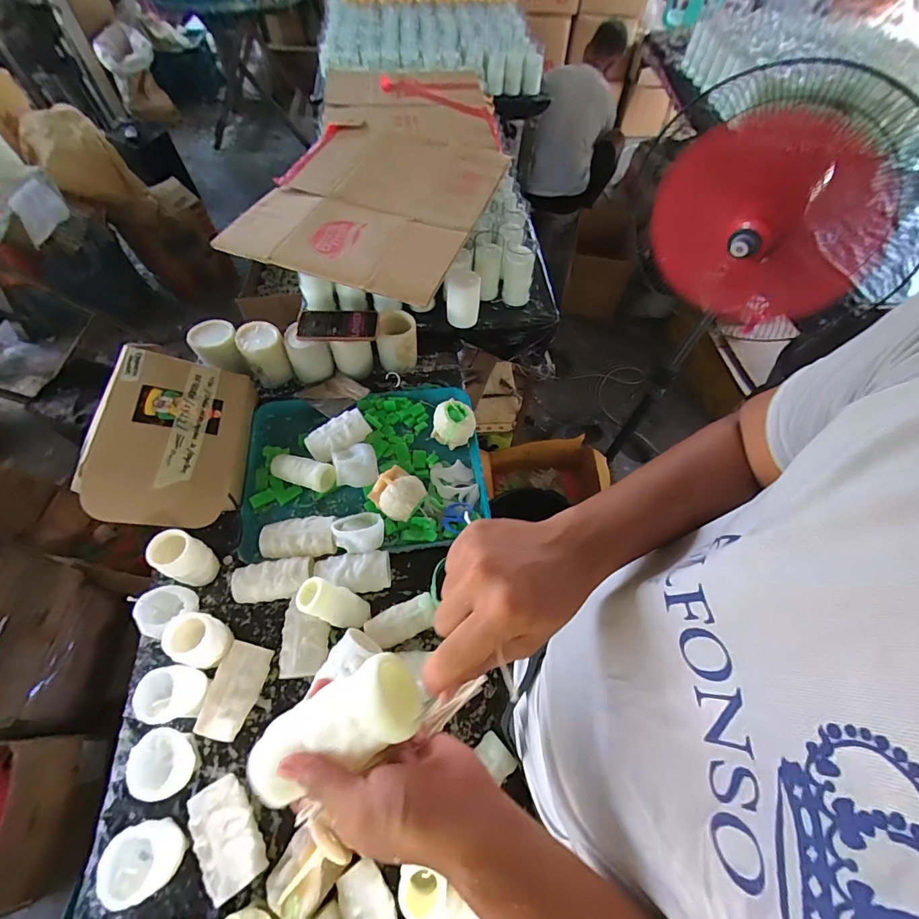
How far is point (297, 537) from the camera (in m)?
0.696
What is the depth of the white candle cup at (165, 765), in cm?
55.8
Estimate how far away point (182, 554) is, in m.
0.634
